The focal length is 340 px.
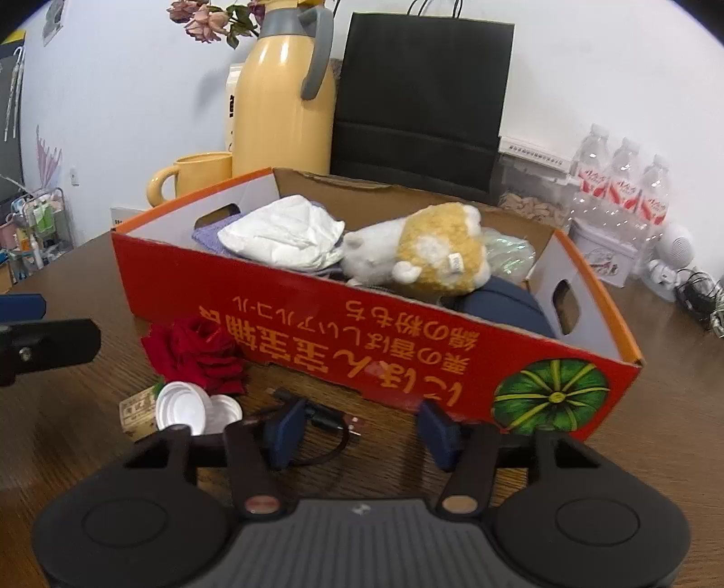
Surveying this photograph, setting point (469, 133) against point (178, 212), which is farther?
point (469, 133)

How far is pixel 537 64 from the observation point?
1.227ft

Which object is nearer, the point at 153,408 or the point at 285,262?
the point at 153,408

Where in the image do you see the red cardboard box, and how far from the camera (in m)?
[317, 326], 0.162 m

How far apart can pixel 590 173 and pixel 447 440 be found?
1.735 ft

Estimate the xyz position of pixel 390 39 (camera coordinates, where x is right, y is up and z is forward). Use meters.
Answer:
(0.041, 0.430, 0.365)

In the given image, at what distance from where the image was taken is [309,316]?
0.159m

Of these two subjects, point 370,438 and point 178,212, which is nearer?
point 370,438

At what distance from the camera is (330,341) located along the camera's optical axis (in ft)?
0.540

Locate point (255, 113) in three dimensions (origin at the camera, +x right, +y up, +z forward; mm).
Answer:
(-134, 267, 346)

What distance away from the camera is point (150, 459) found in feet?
0.231

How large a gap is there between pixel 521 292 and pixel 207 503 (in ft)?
0.788

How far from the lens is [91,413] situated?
0.144m

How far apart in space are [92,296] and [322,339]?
246 mm

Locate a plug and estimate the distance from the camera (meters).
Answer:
(326, 425), 0.161 meters

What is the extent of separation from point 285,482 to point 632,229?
599mm

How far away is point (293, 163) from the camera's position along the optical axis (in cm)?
38.7

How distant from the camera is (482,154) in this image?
0.404m

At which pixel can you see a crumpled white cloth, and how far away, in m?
(281, 235), 0.228 m

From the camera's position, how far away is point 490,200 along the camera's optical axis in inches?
17.55
